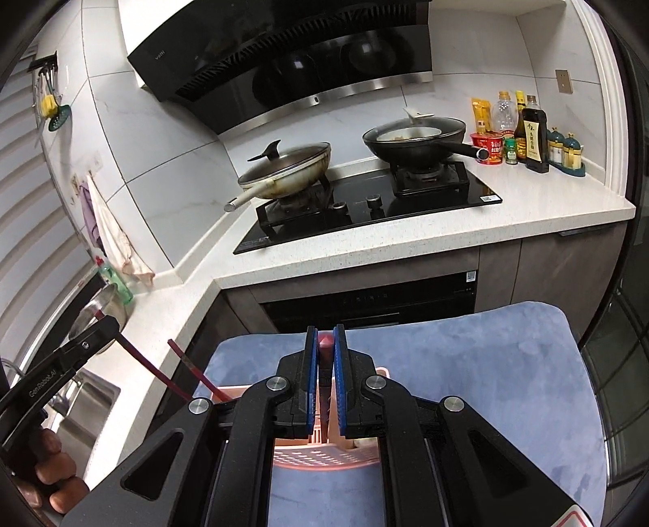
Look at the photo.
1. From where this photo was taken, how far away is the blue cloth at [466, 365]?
From the viewpoint of this photo, the blue cloth at [466, 365] is 30.8 cm away.
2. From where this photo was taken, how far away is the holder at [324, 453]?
From the viewpoint of this photo, the holder at [324, 453] is 18.9 cm away.
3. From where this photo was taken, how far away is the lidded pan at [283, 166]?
From the viewpoint of this photo, the lidded pan at [283, 166] is 67.9 cm away.
